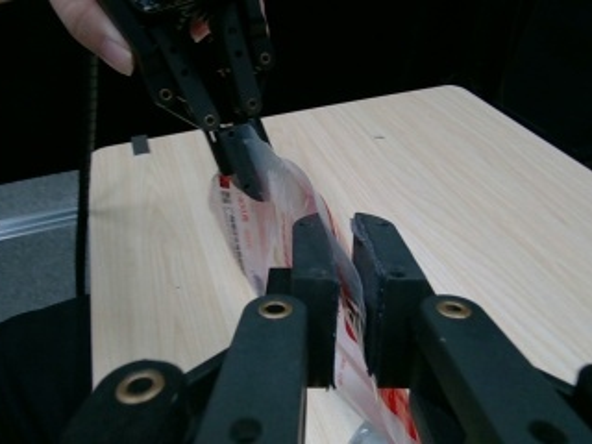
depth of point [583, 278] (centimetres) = 37.8
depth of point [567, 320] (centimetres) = 34.3
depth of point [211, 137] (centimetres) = 19.5
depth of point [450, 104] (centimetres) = 63.2
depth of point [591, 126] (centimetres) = 138.4
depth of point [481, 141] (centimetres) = 55.2
